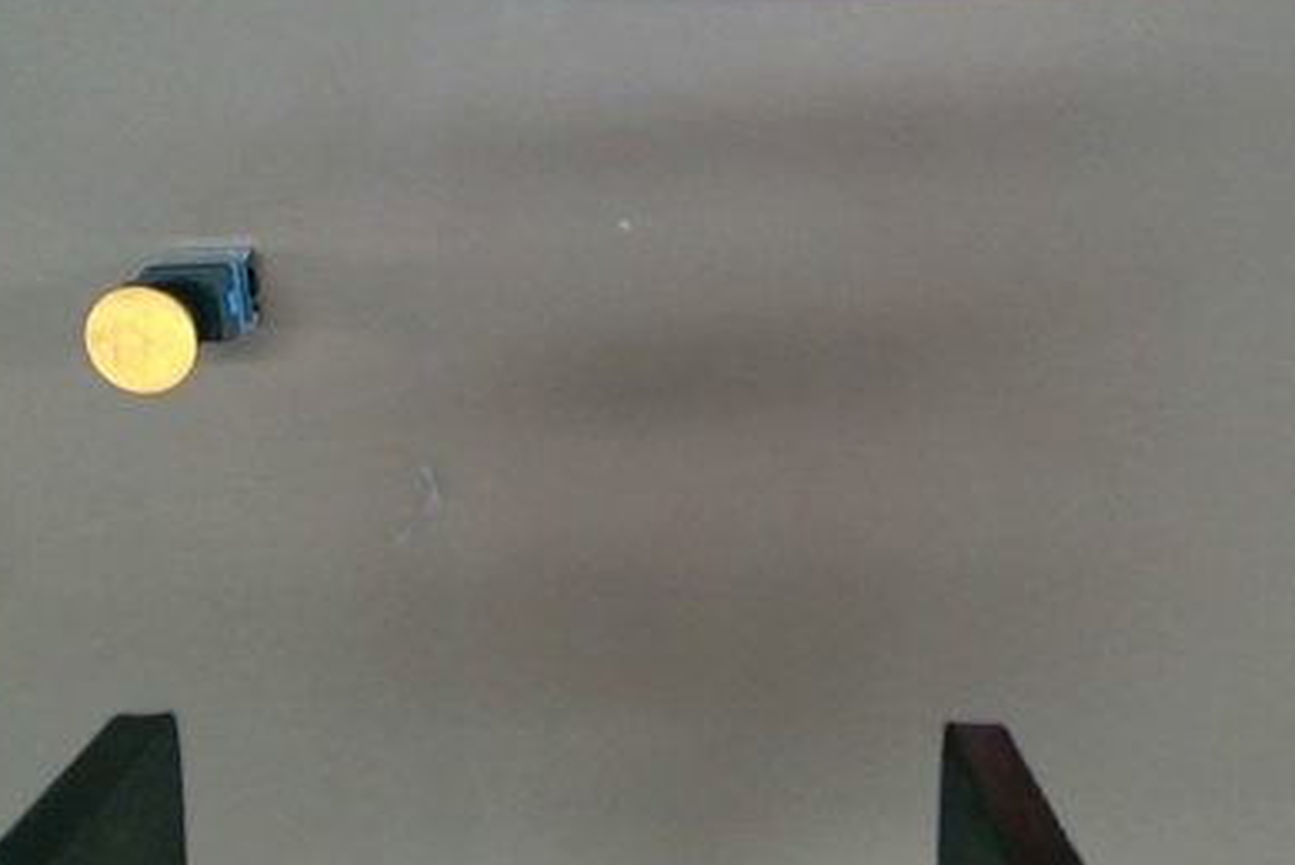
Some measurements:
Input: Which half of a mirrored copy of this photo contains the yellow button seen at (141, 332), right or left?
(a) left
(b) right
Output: b
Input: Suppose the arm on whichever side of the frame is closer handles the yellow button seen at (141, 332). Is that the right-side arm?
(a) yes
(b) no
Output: b
